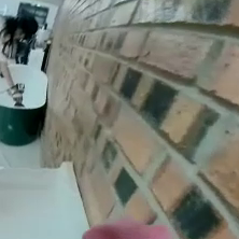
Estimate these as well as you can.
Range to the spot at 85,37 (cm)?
It's about 61cm away.
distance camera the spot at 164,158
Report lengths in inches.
The camera is 7in from the spot at 164,158.
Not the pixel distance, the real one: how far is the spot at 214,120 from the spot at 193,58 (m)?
Straight line: 0.07m.
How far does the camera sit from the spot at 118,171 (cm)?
Looks like 24cm.
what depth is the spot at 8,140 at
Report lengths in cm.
Around 156cm.
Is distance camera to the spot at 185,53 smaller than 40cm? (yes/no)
Yes
